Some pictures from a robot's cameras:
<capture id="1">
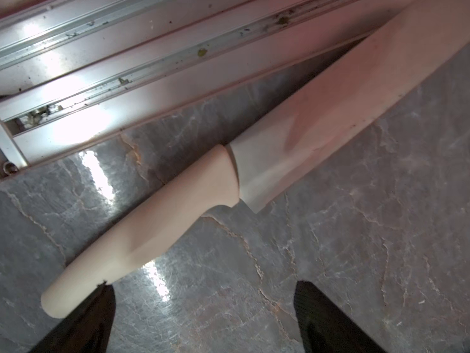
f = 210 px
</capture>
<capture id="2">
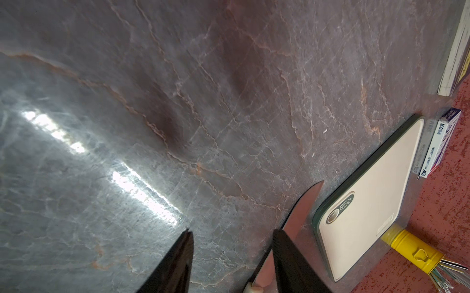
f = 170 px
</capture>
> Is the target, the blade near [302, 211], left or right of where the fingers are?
Right!
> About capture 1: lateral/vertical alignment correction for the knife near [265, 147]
That's 1.3 in to the right and 1.8 in up.
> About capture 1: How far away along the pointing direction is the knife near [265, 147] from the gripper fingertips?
That'd be 1.9 in.
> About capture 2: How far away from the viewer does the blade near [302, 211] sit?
The blade near [302, 211] sits about 9.5 in away.
